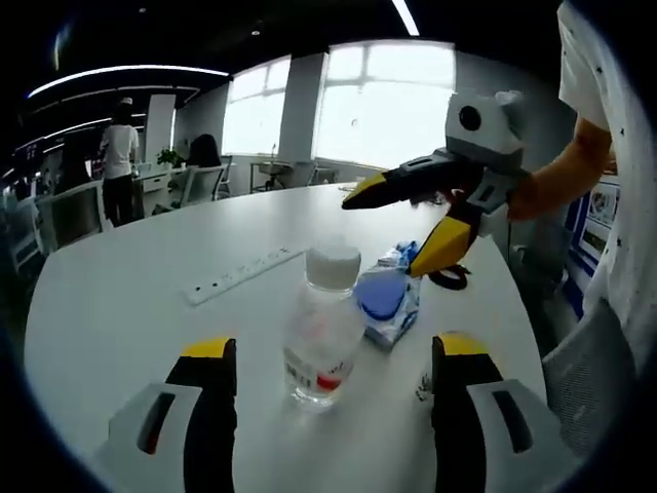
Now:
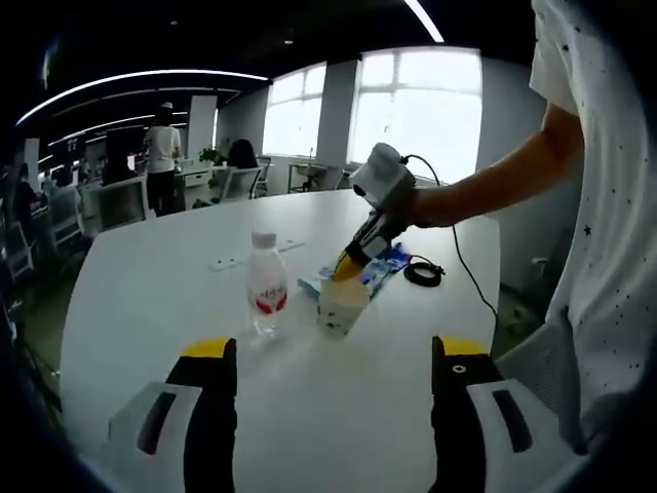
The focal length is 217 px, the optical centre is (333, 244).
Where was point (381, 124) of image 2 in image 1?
[348, 118]
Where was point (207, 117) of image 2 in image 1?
[165, 118]
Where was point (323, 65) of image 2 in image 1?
[288, 59]
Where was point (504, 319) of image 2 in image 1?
hidden
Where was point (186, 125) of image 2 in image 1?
[143, 128]
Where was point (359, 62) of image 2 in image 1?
[326, 55]
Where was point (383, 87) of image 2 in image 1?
[350, 80]
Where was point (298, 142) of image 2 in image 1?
[258, 139]
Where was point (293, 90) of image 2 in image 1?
[254, 86]
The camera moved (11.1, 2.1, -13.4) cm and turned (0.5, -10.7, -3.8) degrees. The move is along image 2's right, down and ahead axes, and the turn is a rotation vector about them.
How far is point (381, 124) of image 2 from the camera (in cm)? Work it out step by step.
Match in image 1: (348, 118)
Lens distortion: too large to triangulate
Estimated depth ≈ 251.9 cm
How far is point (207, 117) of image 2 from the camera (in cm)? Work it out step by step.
Match in image 1: (165, 118)
Lens distortion: too large to triangulate
Estimated depth ≈ 430.5 cm
